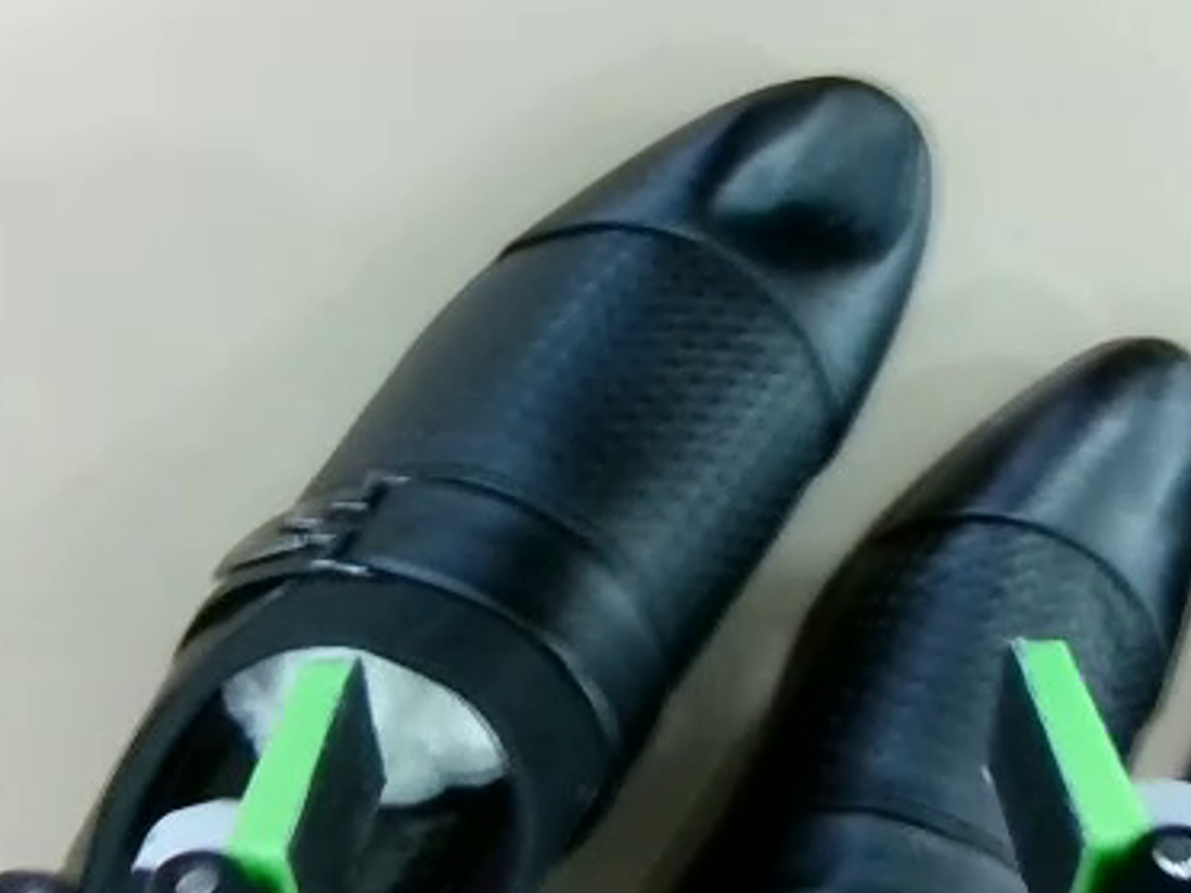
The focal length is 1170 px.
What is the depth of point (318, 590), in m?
0.18
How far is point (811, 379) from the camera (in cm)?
24.3
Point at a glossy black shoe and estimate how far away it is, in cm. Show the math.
Location: (581, 459)
Edges: (359, 420), (700, 642)
Size in the image = √((700 - 359)² + (642 - 420)²) = 407 px
True size ≈ 7.8 cm
Depth = focal length · true size / size in the image = 1170 · 7.8 / 407 = 22.4 cm
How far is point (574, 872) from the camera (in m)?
0.26
